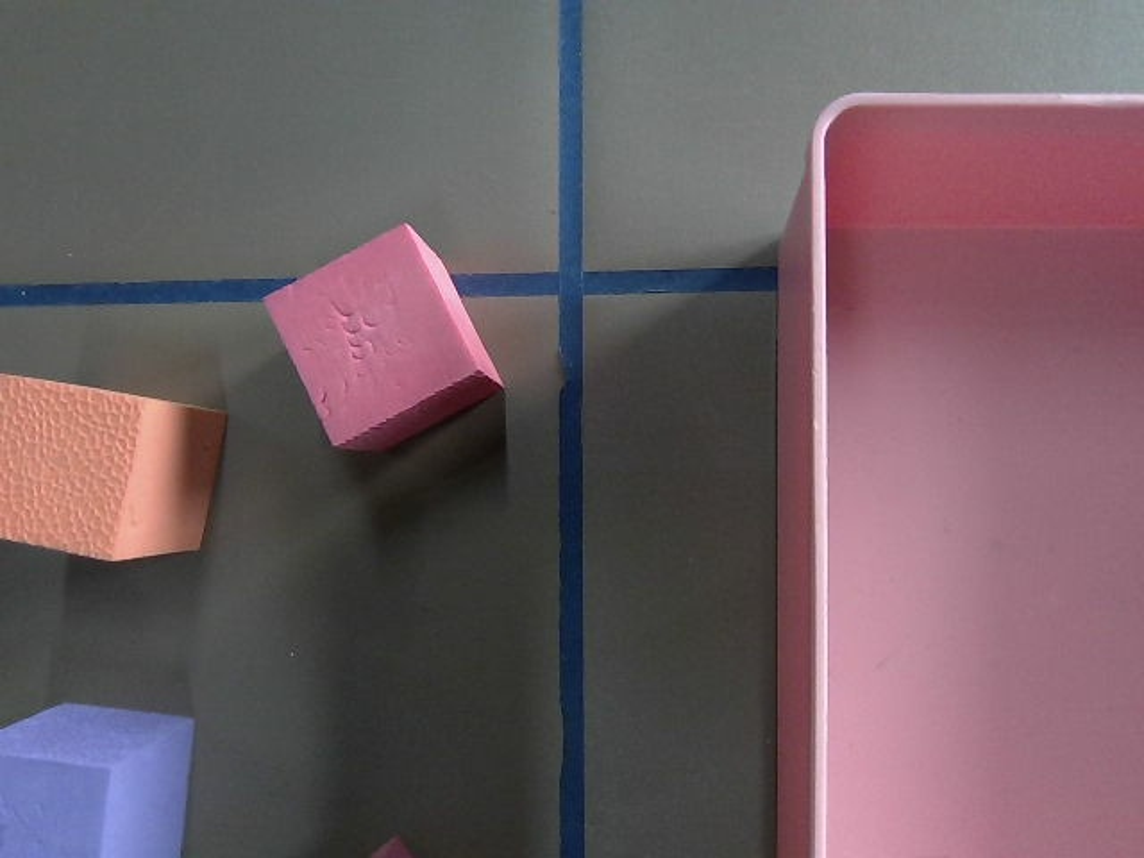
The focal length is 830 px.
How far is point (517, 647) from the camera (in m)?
0.346
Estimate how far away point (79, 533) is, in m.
0.298
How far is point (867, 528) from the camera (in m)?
0.338
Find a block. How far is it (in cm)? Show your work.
Position in the image: (109, 472)
Endpoints: (86, 554), (114, 392)
Apparent size = sqrt((114 - 86)^2 + (554 - 392)^2) = 164 px
True size ≈ 5.9 cm
Depth = focal length * true size / apparent size = 830 * 5.9 / 164 = 29.9 cm
